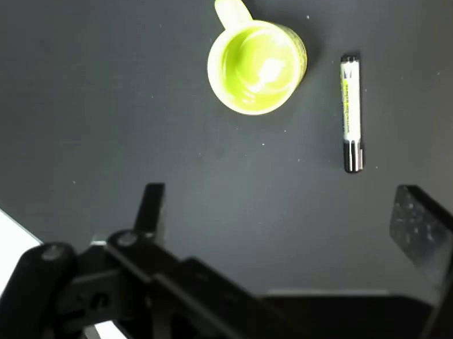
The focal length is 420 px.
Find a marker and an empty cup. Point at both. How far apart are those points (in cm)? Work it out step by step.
Marker: at (352, 108), depth ≈ 44.9 cm
Empty cup: at (258, 68), depth ≈ 47.9 cm
Gap across the image ≈ 10.8 cm
Depth gap = 47.9 − 44.9 = 3.0 cm
Total distance = √(gap across the image² + depth gap²) = √(10.8² + 3.0²) = 11.2 cm
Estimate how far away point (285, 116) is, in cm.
49.2
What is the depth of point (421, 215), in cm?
13.9
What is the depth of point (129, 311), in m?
0.116
